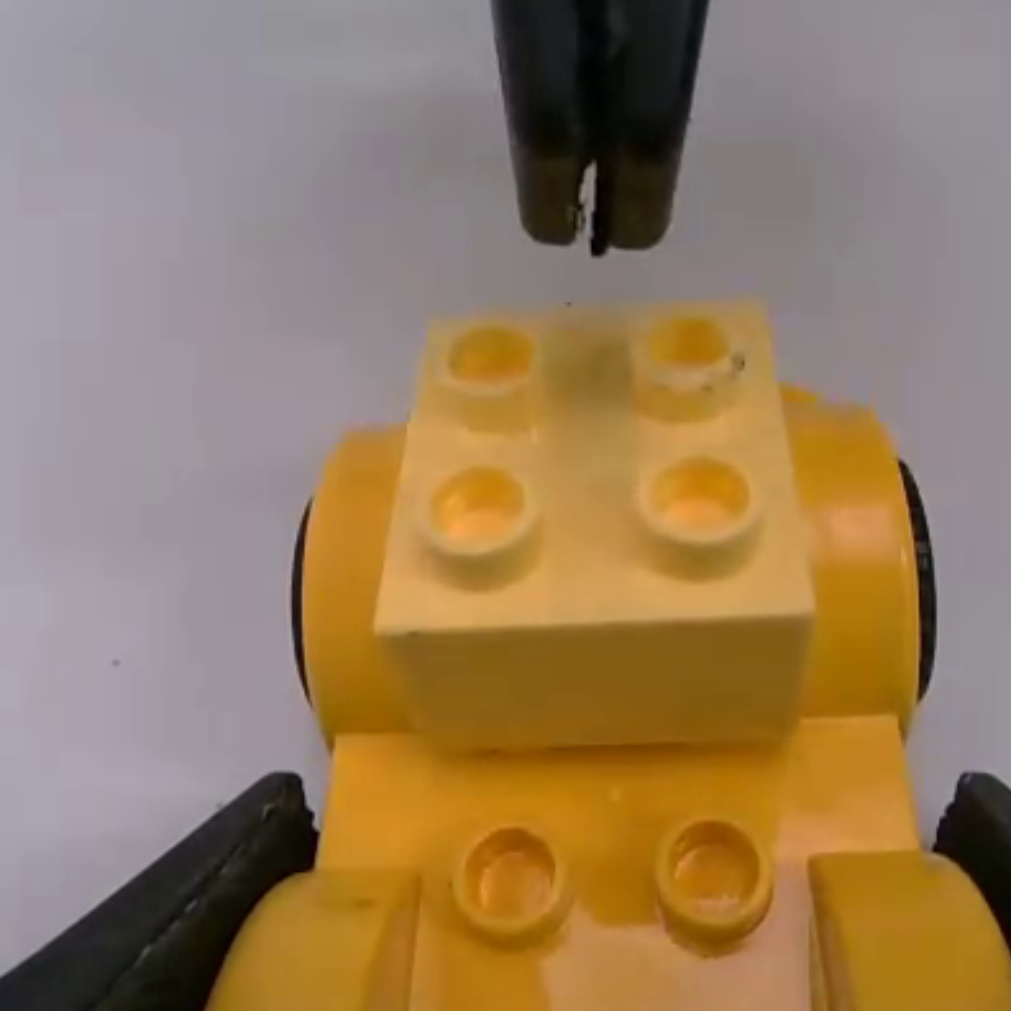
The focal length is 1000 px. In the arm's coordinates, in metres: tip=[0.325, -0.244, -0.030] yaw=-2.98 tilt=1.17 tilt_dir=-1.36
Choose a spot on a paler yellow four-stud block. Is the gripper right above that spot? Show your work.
Paler yellow four-stud block: pixel (600, 687)
Spot straight below the gripper: (618, 835)
Gap right in the image ≈ 0.001 m
Gap up in the image ≈ 0.003 m
Image right, in the arm's axes = (cos(yaw), sin(yaw)) = (cos(-2.98), sin(-2.98)) = (-0.987, -0.161)
Image up, in the arm's axes = (-sin(yaw), cos(yaw)) = (0.161, -0.987)
Move = gap right * image right + gap up * image up = 0.001 * (-0.987, -0.161) + 0.003 * (0.161, -0.987) = (-0.001, -0.003) m
Target = tip + move = (0.325, -0.244) + (-0.001, -0.003) = (0.324, -0.247) m
Length of the move = sqrt((-0.001)^2 + (-0.003)^2) = 0.003 m
Lined up (within 0.02 m)? 0.003 < 0.02, so yes
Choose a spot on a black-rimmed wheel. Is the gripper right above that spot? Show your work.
Black-rimmed wheel: pixel (915, 577)
Spot straight below the gripper: (618, 835)
Gap right in the image ≈ 0.029 m
Gap up in the image ≈ 0.015 m
Image right, in the arm's axes = (cos(yaw), sin(yaw)) = (cos(-2.98), sin(-2.98)) = (-0.987, -0.161)
Image up, in the arm's axes = (-sin(yaw), cos(yaw)) = (0.161, -0.987)
Move = gap right * image right + gap up * image up = 0.029 * (-0.987, -0.161) + 0.015 * (0.161, -0.987) = (-0.026, -0.019) m
Target = tip + move = (0.325, -0.244) + (-0.026, -0.019) = (0.299, -0.263) m
Length of the move = sqrt((-0.026)^2 + (-0.019)^2) = 0.032 m
Lined up (within 0.02 m)? 0.032 >= 0.02, so no
